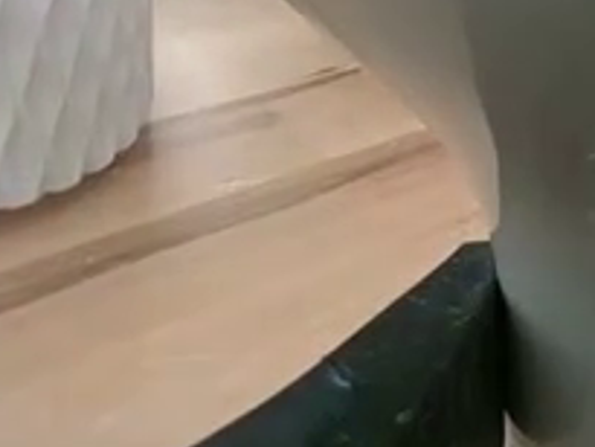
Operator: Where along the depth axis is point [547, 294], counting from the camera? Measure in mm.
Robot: 82 millimeters
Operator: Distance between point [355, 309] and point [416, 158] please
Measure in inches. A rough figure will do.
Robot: 3 inches
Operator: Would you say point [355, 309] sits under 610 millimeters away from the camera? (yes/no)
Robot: yes
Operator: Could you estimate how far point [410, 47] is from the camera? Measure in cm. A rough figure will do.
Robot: 7 centimeters
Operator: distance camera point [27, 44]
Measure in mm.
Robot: 239 millimeters
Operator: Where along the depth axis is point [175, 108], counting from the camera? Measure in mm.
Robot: 317 millimeters
